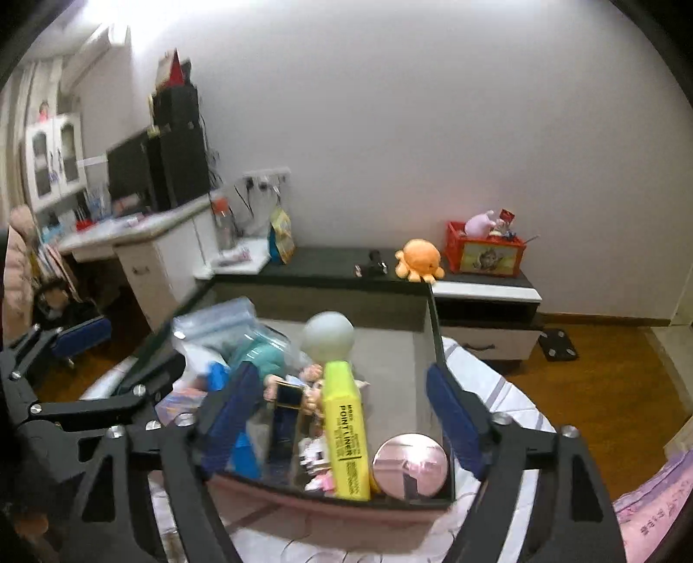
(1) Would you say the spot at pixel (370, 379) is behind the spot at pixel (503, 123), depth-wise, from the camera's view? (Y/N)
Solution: N
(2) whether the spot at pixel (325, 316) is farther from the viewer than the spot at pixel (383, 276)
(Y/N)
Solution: N
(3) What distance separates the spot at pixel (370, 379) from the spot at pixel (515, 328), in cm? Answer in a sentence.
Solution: Going straight from the spot at pixel (370, 379) to the spot at pixel (515, 328) covers 95 centimetres.
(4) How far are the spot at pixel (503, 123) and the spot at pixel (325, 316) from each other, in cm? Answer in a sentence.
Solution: The straight-line distance between the spot at pixel (503, 123) and the spot at pixel (325, 316) is 122 centimetres.
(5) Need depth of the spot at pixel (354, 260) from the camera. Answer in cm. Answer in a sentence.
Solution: In this image, the depth of the spot at pixel (354, 260) is roughly 115 centimetres.
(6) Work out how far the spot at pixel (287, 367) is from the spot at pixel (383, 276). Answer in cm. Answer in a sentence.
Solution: The real-world distance between the spot at pixel (287, 367) and the spot at pixel (383, 276) is approximately 82 centimetres.
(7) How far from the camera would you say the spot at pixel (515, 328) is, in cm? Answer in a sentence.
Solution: From the viewpoint of this photo, the spot at pixel (515, 328) is 91 centimetres away.
